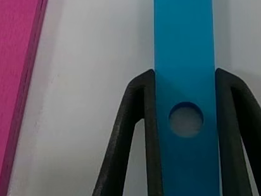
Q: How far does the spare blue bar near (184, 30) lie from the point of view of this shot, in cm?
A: 12.3 cm.
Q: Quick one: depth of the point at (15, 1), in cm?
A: 12.9 cm.
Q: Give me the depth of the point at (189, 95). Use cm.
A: 11.9 cm.
